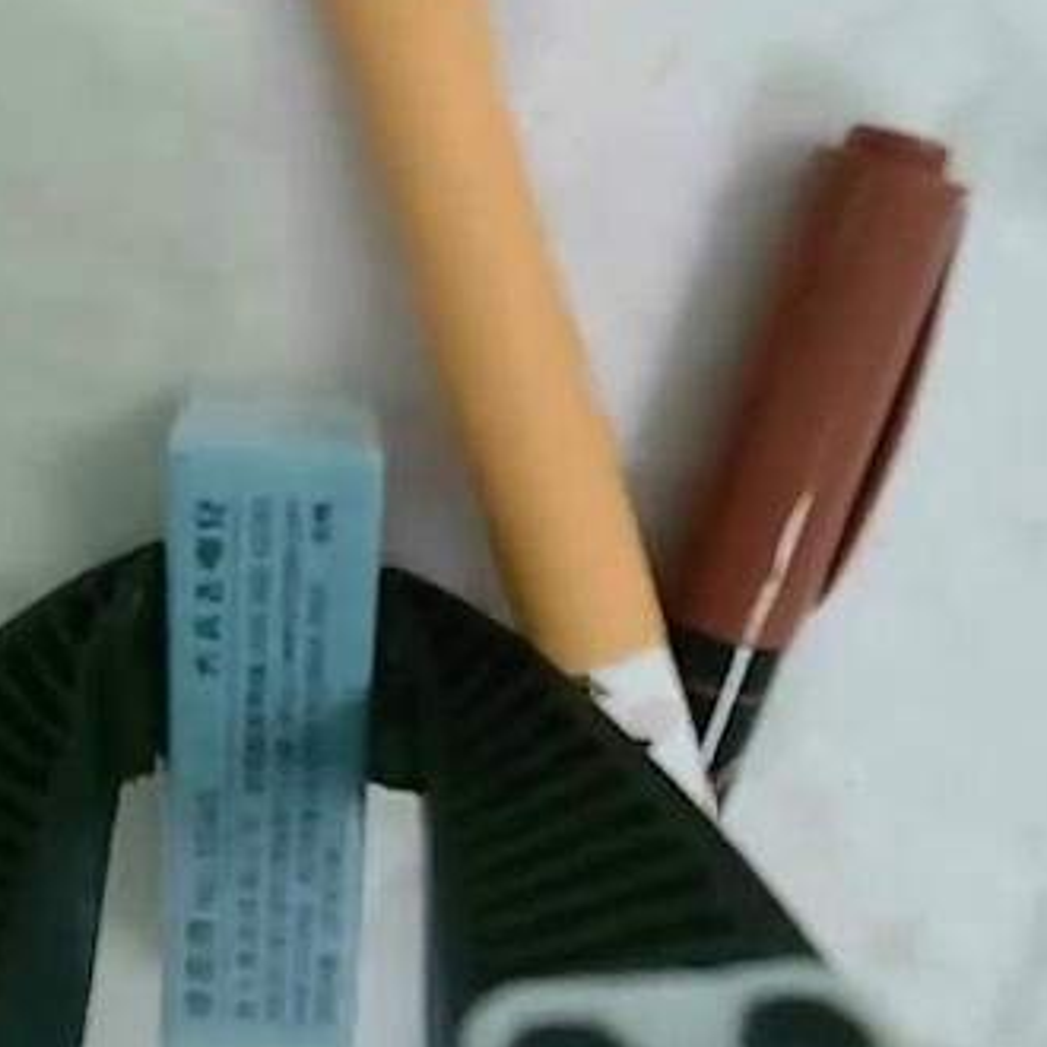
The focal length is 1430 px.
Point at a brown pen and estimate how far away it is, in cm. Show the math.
Location: (826, 401)
Opposite edges: (692, 716), (922, 138)
Apparent span = √((922 − 692)² + (716 − 138)²) = 622 px
Physical span ≈ 5.7 cm
Depth = focal length × physical span ÷ apparent span = 1430 × 5.7 ÷ 622 = 13.1 cm
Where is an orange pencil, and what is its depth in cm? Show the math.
Location: (477, 239)
Opposite edges: (426, 319), (560, 281)
Apparent span = √((560 − 426)² + (319 − 281)²) = 139 px
Physical span ≈ 1.2 cm
Depth = focal length × physical span ÷ apparent span = 1430 × 1.2 ÷ 139 = 12.3 cm
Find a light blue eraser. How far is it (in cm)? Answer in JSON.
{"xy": [271, 750], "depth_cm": 12.0}
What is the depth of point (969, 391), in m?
0.135
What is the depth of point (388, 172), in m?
0.126
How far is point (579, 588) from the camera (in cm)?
12.9
